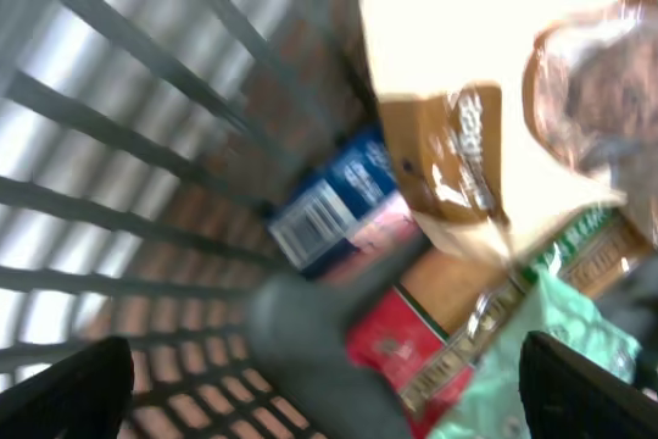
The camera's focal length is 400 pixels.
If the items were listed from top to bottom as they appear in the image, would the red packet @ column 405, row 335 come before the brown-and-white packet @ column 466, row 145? no
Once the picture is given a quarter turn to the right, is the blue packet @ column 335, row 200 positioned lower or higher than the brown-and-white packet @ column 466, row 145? higher
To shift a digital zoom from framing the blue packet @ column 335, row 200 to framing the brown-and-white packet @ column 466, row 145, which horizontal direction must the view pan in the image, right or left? right
